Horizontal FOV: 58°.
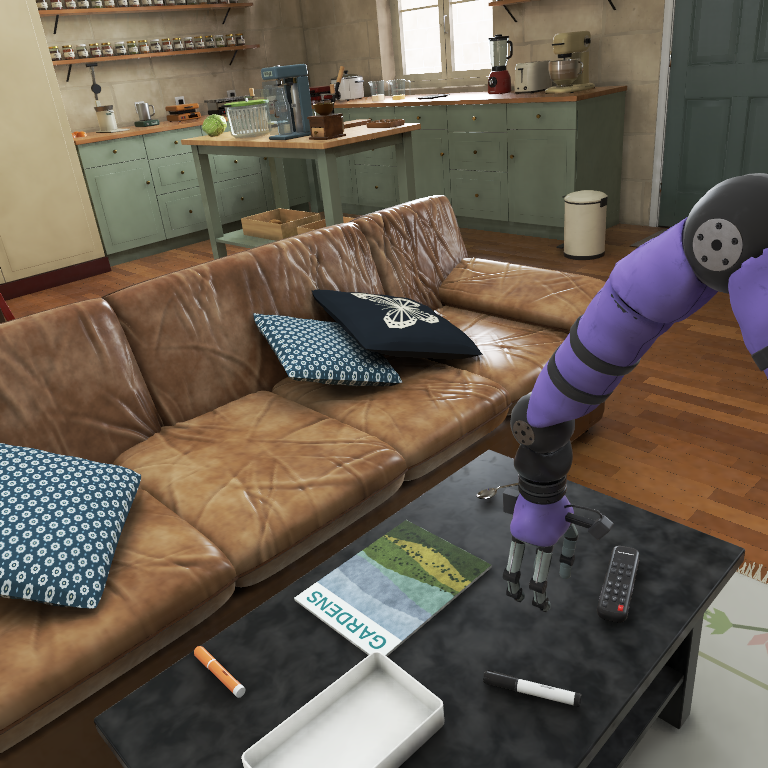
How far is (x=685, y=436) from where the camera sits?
91.68 inches

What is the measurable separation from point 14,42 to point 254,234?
1.863 meters

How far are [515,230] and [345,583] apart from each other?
4.115 meters

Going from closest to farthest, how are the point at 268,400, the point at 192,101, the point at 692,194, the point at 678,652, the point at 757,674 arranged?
the point at 678,652 < the point at 757,674 < the point at 268,400 < the point at 692,194 < the point at 192,101

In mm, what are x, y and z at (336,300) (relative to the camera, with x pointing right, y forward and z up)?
(-141, 2056, 248)

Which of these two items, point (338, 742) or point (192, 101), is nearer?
point (338, 742)

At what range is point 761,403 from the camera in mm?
2478

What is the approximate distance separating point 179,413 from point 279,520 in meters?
0.561

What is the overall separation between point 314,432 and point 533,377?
0.660 meters

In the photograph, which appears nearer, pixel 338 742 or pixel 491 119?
pixel 338 742

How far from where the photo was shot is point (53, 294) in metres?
4.663

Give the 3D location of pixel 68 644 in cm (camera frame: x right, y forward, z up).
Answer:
(-53.3, 117.1, -44.0)

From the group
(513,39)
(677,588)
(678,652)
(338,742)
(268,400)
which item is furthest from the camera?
(513,39)

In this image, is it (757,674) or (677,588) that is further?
(757,674)

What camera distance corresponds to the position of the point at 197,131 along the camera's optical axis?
211.58 inches

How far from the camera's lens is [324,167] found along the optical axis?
3.547m

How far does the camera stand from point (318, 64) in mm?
6524

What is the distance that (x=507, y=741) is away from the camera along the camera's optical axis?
91.7 centimetres

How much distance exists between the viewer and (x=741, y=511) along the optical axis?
1.949 metres

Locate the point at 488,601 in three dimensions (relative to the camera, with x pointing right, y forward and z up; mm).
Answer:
(173, 1150, -361)

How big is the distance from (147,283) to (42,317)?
0.282 metres

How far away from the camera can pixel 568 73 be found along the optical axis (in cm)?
438.1

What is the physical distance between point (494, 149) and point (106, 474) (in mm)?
3978
